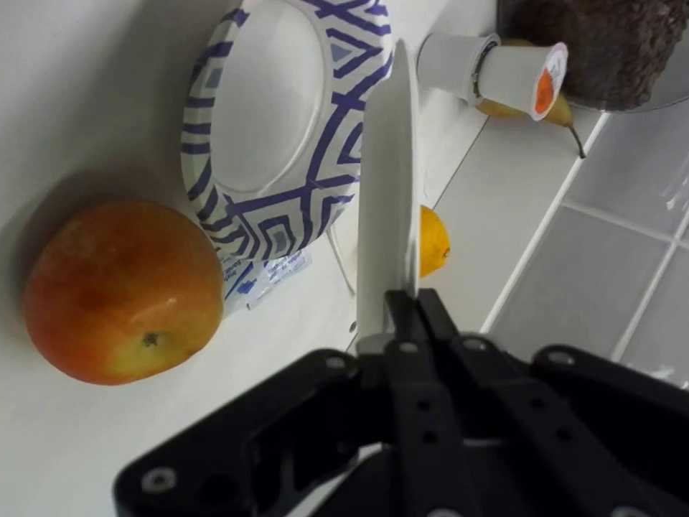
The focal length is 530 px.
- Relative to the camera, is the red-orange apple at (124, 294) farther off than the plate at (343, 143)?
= no
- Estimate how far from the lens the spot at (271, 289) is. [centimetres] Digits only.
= 36.5
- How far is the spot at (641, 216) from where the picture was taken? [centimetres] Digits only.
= 50.5
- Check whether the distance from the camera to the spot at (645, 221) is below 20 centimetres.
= no
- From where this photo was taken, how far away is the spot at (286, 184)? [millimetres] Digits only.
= 326
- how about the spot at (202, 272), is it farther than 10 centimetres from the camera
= yes
